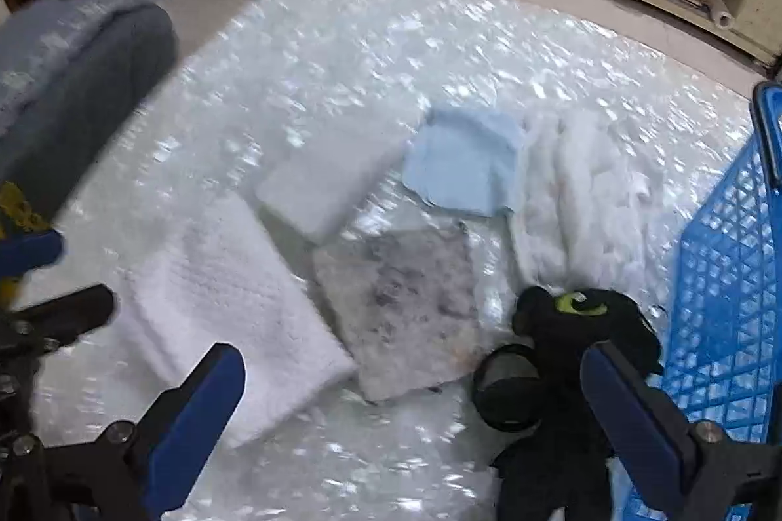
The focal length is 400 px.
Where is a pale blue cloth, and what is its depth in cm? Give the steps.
Position in the image: (460, 166)
Opposite edges: (410, 151), (517, 166)
Apparent span = sqrt((517 - 410)**2 + (166 - 151)**2) = 108 px
True span ~ 7.7 cm
Depth = focal length * true span / apparent span = 400 * 7.7 / 108 = 28.5 cm
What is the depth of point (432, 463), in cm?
19.4
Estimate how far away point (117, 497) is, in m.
0.043
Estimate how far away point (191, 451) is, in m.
0.069
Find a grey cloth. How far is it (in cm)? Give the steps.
Position in the image: (398, 293)
Opposite edges: (337, 325), (474, 298)
Apparent span = sqrt((474 - 337)**2 + (325 - 298)**2) = 140 px
True span ~ 8.0 cm
Depth = focal length * true span / apparent span = 400 * 8.0 / 140 = 22.9 cm
